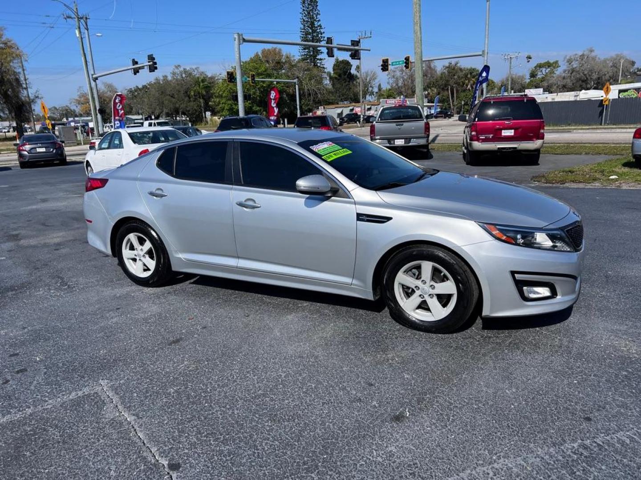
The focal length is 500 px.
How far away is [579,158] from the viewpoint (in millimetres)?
15211

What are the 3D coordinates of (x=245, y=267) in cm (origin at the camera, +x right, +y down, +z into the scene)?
(-70, 25, 461)

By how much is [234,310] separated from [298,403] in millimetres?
1698

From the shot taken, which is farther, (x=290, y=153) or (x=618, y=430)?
(x=290, y=153)

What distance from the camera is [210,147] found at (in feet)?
16.1

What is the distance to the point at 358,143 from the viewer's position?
5.04 m

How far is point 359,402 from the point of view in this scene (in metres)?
3.08

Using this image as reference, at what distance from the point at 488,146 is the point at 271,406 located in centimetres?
1268

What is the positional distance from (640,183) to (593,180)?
3.02 ft

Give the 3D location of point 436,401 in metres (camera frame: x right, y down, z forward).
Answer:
(0.71, 0.99, 3.05)

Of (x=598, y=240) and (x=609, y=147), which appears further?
(x=609, y=147)

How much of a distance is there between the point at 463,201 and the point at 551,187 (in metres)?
7.68

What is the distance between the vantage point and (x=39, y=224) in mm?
9109

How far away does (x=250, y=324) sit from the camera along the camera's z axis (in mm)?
4277

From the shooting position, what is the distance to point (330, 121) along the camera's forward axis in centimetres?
2222

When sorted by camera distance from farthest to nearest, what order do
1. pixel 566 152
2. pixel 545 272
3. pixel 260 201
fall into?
pixel 566 152 → pixel 260 201 → pixel 545 272

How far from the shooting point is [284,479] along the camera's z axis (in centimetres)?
247

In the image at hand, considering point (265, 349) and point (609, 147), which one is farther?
point (609, 147)

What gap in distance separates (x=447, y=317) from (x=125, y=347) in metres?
2.55

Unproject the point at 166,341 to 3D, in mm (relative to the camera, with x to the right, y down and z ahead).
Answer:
(-1247, 825, 4043)

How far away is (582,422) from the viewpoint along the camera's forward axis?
2.79 m

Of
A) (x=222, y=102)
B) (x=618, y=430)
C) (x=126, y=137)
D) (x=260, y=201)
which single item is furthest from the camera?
(x=222, y=102)

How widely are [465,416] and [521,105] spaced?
42.8 ft
